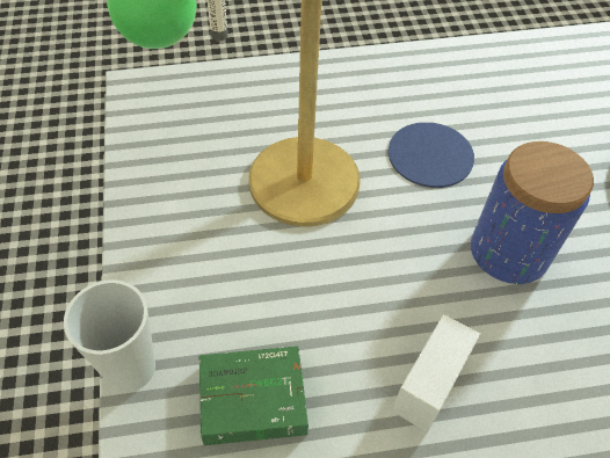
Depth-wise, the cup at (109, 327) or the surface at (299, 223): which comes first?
Of the cup at (109, 327) and the surface at (299, 223), the lower depth value goes to the cup at (109, 327).
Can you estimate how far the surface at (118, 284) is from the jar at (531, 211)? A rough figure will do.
The distance separating the jar at (531, 211) and the surface at (118, 284) is roughly 369 millimetres.
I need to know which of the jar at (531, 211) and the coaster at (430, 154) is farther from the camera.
Between the jar at (531, 211) and the coaster at (430, 154), the object deeper in the scene is the coaster.
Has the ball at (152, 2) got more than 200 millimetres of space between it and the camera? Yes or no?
yes
